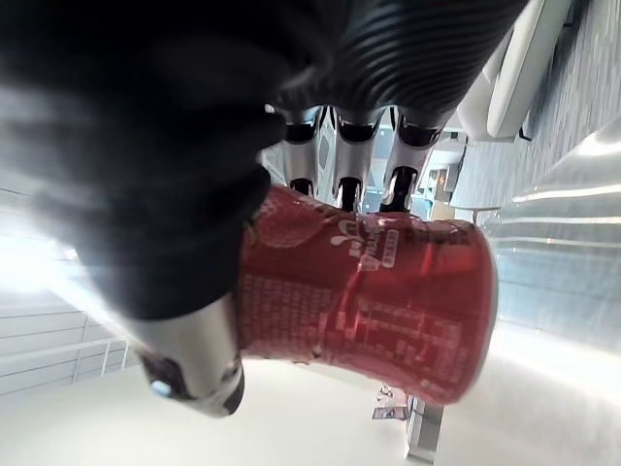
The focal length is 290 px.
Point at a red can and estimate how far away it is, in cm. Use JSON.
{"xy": [384, 296], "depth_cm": 8.4}
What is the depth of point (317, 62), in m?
0.061
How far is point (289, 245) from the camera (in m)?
0.088
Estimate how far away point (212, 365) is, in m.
0.076
